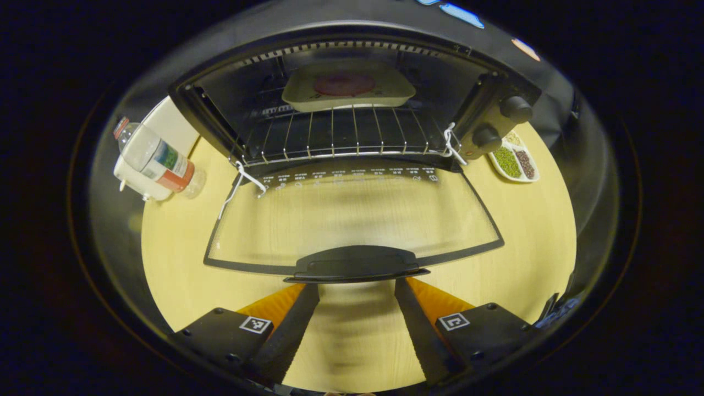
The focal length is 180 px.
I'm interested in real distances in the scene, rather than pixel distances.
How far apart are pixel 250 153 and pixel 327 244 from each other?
153mm

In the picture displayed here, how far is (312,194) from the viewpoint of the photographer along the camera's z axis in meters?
0.207

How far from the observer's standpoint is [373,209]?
0.200 meters

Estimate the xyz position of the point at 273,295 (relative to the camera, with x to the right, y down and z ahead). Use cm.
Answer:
(-6.0, 8.0, 10.6)

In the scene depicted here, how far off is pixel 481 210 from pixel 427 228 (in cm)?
9.4

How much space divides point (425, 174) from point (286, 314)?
0.227 meters

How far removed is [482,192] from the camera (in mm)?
209

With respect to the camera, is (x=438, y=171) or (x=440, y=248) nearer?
(x=440, y=248)

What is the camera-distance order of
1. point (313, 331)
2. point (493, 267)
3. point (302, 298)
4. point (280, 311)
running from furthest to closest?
point (493, 267)
point (313, 331)
point (302, 298)
point (280, 311)

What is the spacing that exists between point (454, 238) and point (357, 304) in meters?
0.141

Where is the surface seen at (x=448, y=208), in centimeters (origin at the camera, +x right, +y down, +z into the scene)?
(12.2, 0.9, 19.9)

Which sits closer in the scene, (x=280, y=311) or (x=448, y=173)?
(x=280, y=311)

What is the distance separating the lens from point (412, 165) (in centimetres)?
21.9

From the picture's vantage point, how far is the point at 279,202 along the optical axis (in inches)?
8.00

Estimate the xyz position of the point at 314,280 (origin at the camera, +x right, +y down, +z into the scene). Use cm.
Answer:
(-2.7, 6.6, 11.6)

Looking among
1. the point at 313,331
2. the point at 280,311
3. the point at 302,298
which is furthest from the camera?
the point at 313,331

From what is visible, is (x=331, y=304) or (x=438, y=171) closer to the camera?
(x=331, y=304)

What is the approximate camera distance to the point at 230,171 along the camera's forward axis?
224mm

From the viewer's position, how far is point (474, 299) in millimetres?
152

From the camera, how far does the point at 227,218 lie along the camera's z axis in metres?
0.194

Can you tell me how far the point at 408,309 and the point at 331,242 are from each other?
0.114 meters

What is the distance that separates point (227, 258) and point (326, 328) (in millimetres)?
155

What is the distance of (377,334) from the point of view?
0.142m
